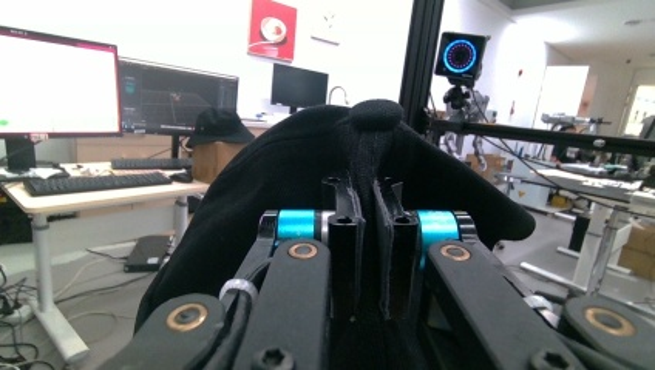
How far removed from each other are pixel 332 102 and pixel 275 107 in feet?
2.463

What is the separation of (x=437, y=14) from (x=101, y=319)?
180.1 cm

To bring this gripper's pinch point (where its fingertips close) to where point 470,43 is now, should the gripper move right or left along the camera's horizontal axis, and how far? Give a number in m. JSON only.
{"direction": "right", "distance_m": 0.390}

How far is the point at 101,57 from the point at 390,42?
337.2cm

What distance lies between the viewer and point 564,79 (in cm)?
500.9

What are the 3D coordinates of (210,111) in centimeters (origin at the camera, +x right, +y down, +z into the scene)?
(-48.6, -30.6, 141.0)

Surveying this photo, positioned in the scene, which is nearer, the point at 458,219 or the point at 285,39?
the point at 458,219

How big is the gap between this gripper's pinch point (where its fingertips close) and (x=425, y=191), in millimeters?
28

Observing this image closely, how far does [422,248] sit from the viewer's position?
0.085 m

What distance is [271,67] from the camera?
319.2cm

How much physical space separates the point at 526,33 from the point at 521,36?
0.106 metres

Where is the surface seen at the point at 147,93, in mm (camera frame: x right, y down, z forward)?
(-812, -414, 1514)

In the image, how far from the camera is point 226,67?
2.972m

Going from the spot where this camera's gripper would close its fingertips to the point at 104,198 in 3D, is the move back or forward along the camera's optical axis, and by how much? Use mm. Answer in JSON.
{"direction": "forward", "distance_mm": 954}

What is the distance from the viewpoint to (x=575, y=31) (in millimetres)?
4999

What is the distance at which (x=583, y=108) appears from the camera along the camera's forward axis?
505.3 centimetres

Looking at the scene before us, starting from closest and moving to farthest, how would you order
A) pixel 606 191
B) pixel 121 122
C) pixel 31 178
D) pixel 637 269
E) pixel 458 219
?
pixel 458 219, pixel 31 178, pixel 121 122, pixel 606 191, pixel 637 269

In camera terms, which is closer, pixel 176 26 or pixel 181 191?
pixel 181 191

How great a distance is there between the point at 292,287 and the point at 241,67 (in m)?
3.282

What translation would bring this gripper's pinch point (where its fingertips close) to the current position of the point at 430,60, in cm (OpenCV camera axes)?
(34.4, -42.6, 102.1)

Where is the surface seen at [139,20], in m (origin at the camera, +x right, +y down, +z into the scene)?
(-1.385, -1.217, 2.467)

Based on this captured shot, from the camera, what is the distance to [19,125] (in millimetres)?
1153

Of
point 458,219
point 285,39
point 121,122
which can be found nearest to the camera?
point 458,219

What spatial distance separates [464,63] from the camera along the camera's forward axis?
0.948 metres

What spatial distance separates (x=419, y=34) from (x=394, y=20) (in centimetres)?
322.2

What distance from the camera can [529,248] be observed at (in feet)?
9.552

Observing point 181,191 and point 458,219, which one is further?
point 181,191
